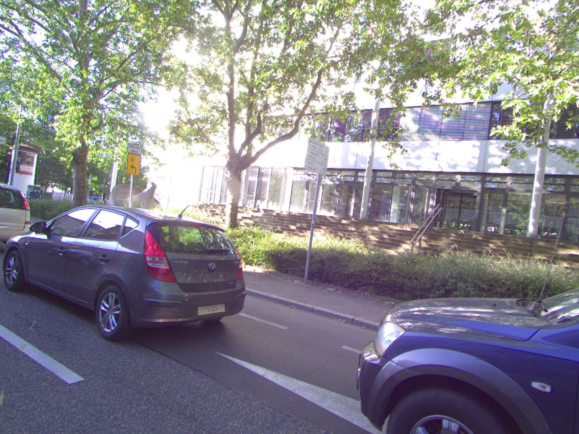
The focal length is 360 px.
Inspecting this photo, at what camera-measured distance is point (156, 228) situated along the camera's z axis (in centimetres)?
421

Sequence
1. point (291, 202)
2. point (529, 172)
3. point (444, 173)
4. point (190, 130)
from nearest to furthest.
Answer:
1. point (190, 130)
2. point (529, 172)
3. point (444, 173)
4. point (291, 202)

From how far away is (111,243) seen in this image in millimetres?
4300

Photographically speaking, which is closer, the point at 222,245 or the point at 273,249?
the point at 222,245

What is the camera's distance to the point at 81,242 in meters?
4.67

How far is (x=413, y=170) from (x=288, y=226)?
8302 mm

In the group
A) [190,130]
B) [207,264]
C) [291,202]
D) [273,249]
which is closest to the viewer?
[207,264]

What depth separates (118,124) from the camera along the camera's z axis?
1882 cm

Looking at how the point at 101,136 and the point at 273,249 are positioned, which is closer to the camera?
the point at 273,249

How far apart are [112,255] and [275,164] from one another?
2288cm

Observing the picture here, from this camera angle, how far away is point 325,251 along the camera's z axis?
32.8ft

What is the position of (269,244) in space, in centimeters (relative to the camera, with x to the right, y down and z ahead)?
(-58, 79, 1071)

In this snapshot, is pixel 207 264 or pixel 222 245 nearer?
pixel 207 264

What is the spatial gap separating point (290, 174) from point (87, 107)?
45.1 feet

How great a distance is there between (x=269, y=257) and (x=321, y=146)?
3.35 metres

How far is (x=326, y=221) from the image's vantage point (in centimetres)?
1858

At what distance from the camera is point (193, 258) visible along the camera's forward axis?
14.0 feet

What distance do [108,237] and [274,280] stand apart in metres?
4.92

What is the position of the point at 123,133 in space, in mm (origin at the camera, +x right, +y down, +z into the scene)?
(-8698, -4220, 19409)

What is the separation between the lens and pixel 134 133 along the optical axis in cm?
1967

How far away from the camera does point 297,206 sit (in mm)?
26437

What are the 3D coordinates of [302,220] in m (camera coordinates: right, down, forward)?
(0.73, 0.20, 19.33)

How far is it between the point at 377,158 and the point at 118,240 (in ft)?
64.1
